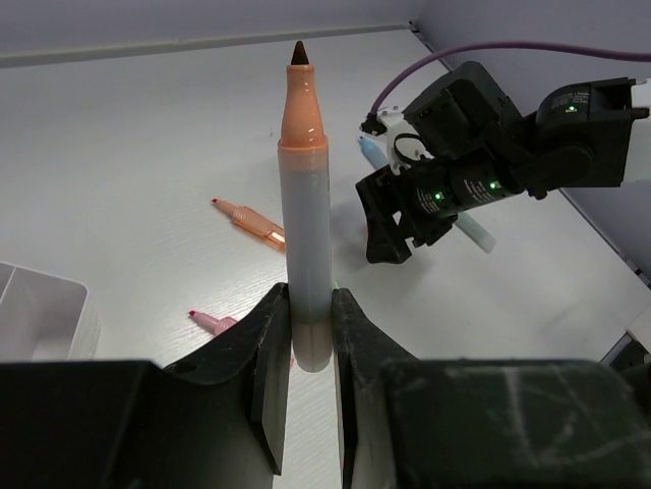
(1) Tell me the distance between the camera and the surface at (77, 226). In cm, please. Number only.
Solution: 41.4
(2) Is the surface at (345, 291) farther from the camera than the surface at (379, 47), or is it the other way around?
Solution: surface at (379, 47)
(3) What is the depth value of the surface at (299, 444), in cm? Number only.
Solution: 36.9
(4) At what distance from the camera does the surface at (225, 268) appear, in cm? Number only.
Solution: 44.2
